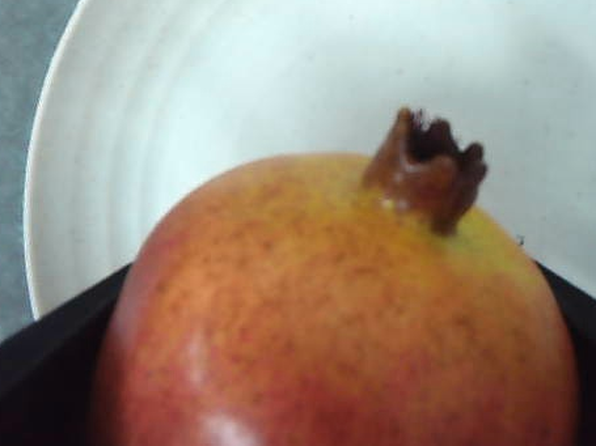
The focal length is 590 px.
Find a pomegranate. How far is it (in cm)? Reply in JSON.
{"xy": [335, 311], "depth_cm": 6.8}
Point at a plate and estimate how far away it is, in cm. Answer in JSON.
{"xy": [225, 22], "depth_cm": 15.5}
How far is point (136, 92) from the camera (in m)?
0.156
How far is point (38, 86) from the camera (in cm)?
18.5
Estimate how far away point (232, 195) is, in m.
0.082
